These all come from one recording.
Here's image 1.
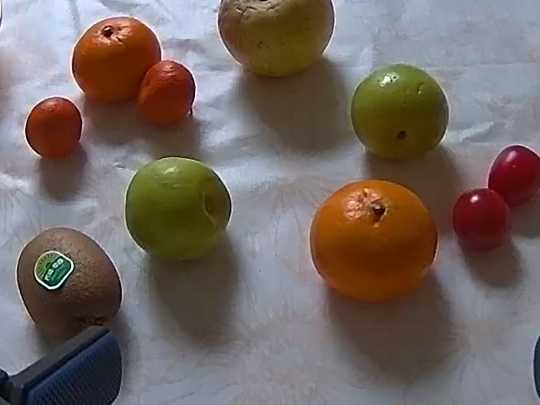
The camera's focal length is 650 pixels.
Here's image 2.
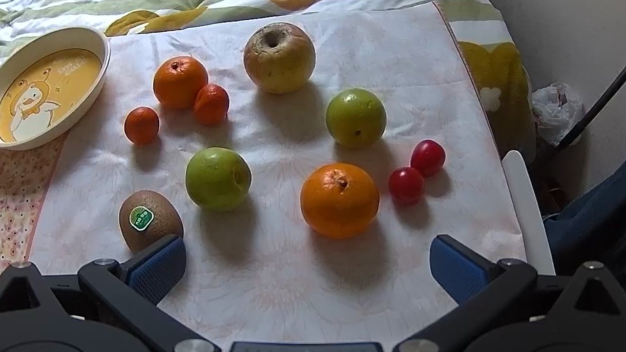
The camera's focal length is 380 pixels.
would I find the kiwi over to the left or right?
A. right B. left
B.
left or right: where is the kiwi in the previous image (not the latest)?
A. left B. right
A.
